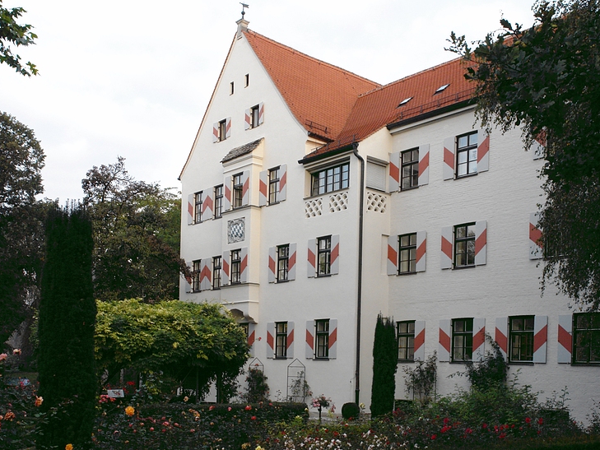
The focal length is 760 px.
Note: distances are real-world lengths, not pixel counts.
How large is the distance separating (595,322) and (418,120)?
24.6 ft

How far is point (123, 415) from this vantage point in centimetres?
1002

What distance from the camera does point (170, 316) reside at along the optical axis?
18.8 meters

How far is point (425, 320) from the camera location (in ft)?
65.0

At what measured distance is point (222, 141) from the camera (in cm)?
2626

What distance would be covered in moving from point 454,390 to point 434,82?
9.22 meters

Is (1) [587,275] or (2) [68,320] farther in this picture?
(1) [587,275]

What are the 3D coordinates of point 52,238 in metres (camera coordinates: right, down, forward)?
(-3.01, 0.17, 9.31)

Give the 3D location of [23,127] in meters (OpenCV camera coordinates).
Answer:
(-3.32, -1.17, 9.19)

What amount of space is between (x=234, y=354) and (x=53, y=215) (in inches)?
433

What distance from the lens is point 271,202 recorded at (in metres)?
24.3

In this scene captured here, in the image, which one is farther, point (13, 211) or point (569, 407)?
point (569, 407)

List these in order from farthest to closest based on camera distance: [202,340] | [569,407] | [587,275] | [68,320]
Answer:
[202,340], [569,407], [587,275], [68,320]

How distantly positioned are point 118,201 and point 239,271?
478 centimetres

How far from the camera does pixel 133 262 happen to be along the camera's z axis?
26.1 meters

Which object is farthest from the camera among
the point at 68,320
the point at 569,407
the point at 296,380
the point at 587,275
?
the point at 296,380

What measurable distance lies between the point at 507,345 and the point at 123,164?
32.5 ft

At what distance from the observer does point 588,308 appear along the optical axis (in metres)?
15.6

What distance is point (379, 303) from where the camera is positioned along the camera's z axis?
2097 cm

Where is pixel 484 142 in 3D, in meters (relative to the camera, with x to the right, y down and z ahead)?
(4.55, -2.03, 18.77)

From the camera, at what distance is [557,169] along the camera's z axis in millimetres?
8647

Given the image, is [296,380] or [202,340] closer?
[202,340]

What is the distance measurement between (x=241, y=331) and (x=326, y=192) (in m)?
4.83
